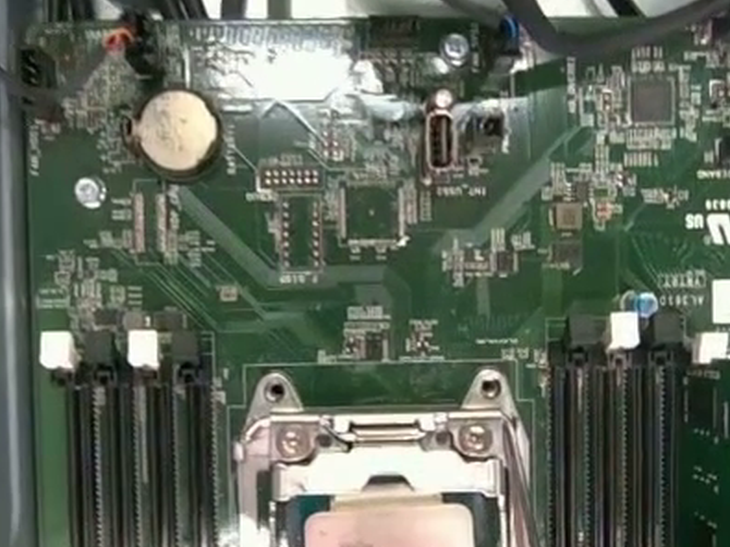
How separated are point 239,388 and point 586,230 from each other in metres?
0.10

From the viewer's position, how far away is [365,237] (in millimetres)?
194

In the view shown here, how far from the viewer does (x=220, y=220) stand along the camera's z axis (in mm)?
193

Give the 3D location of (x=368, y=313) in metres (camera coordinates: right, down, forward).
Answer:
(0.001, 0.011, 0.192)

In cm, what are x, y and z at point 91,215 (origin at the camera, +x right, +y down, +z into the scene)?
(-7.1, -1.5, 19.2)

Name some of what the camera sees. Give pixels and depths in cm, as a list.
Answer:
- green motherboard (383,191): 19.5 cm

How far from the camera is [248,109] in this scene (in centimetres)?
19.5

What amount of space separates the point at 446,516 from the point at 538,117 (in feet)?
0.35

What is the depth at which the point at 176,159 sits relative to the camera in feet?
0.61

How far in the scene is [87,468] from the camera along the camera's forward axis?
7.27 inches

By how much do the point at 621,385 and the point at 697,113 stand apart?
0.07m

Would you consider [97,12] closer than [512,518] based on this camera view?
No

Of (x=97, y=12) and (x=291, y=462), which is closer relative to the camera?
(x=291, y=462)

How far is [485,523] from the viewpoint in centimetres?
18.6

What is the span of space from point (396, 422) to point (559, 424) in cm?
4.3

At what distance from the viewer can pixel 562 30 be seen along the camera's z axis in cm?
19.9

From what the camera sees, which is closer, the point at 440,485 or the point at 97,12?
the point at 440,485

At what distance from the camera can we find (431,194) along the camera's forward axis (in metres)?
0.20
